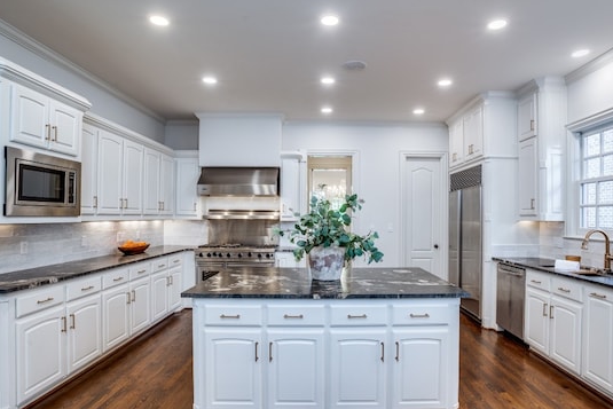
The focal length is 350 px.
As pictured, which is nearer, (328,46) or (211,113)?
(328,46)

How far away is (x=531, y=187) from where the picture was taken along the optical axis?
157 inches

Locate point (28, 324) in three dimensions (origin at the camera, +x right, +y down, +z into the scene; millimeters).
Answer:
(-1904, 831, 2544)

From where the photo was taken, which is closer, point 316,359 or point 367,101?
point 316,359

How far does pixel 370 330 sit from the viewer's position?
2343 millimetres

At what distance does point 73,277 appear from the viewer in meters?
2.99

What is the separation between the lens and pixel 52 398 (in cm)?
280

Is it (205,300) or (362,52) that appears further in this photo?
(362,52)

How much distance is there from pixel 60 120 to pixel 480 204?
4485 millimetres

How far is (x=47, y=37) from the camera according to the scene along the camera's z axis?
3.26m

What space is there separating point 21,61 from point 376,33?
305 centimetres

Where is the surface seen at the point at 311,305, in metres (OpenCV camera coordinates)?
(0.04, 0.68, 2.37)

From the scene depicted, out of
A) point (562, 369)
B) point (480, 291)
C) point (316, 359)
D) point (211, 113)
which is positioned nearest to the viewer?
point (316, 359)

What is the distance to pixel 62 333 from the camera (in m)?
2.86

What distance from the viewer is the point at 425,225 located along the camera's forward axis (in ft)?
18.7

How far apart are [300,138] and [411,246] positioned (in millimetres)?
2529

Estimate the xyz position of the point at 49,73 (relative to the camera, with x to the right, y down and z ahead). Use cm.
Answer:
(-243, -124, 358)

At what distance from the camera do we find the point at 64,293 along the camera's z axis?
114 inches

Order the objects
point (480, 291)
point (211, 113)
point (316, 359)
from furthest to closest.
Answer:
point (211, 113) → point (480, 291) → point (316, 359)

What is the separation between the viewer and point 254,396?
2.36m

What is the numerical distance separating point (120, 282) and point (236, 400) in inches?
78.3

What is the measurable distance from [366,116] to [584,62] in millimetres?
2749

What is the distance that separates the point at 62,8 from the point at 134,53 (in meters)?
0.72
